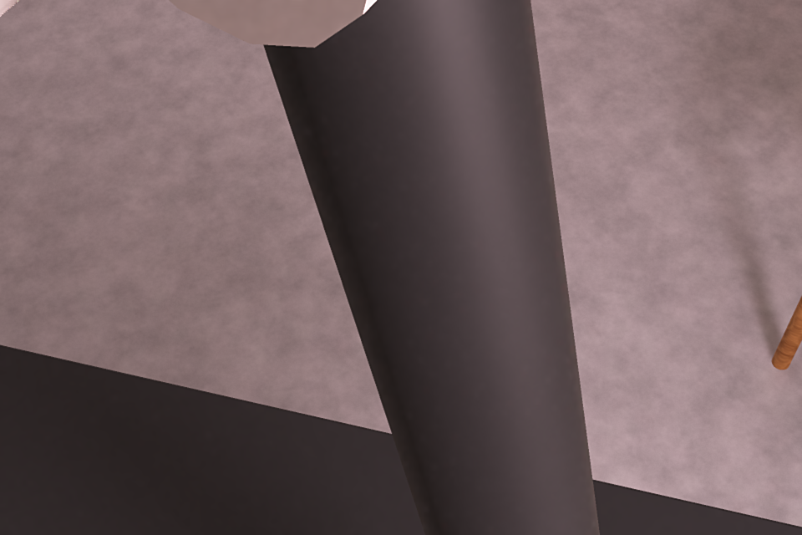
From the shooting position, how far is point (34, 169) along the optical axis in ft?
7.096

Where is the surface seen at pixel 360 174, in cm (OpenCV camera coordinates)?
(-0.9, -2.0, 26.9)

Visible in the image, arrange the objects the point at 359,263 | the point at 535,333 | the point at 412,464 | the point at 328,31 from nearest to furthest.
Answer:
the point at 328,31 → the point at 359,263 → the point at 535,333 → the point at 412,464

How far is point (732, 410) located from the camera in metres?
1.881

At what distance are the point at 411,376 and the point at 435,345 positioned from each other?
18mm

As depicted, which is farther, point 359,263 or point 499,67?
point 359,263

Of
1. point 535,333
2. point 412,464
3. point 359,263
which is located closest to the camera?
point 359,263

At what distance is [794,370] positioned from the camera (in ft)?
6.306

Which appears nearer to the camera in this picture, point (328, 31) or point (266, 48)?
point (328, 31)

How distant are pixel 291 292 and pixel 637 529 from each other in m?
1.271

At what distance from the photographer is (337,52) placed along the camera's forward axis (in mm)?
243

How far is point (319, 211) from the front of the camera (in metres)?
0.296

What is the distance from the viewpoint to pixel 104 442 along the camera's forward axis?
824 mm

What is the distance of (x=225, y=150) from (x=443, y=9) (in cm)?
198.3

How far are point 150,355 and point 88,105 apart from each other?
567mm

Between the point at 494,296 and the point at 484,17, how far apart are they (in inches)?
3.10

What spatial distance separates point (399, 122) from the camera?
255 millimetres

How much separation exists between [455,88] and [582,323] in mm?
1749

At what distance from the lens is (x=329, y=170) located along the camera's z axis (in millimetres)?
273

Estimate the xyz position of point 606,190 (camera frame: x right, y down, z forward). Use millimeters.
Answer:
(359, -135, 2136)

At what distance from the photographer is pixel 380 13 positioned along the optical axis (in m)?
0.235

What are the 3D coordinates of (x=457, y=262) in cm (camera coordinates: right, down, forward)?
(1.3, -0.1, 28.6)
